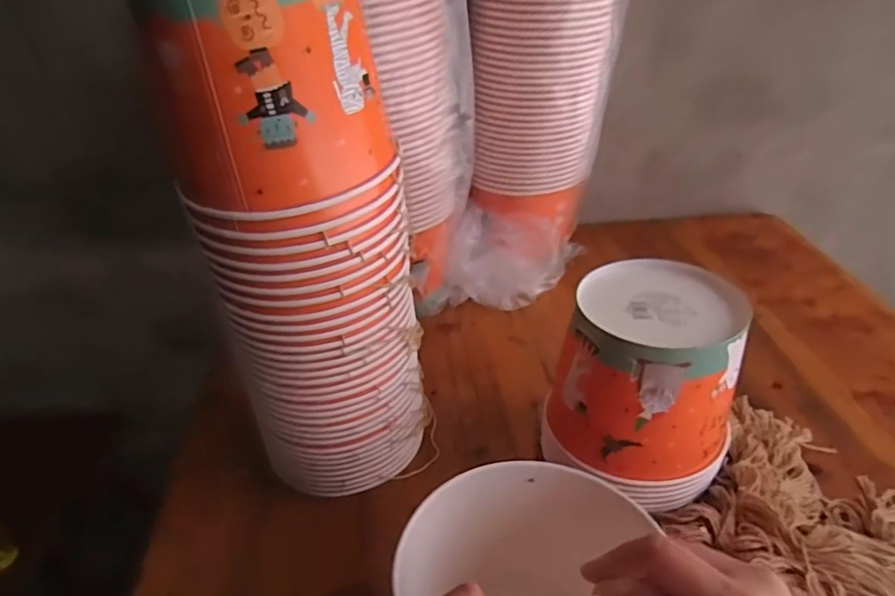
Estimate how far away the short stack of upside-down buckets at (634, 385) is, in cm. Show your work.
Opposite edges: (685, 263), (621, 492)
True size ≈ 21.1 cm
Size in pixels = √((685 - 621)² + (492 - 263)²) = 238 px
Focal length ≈ 560 px
Distance = focal length × true size / size in pixels = 560 × 21.1 / 238 = 49.6 cm
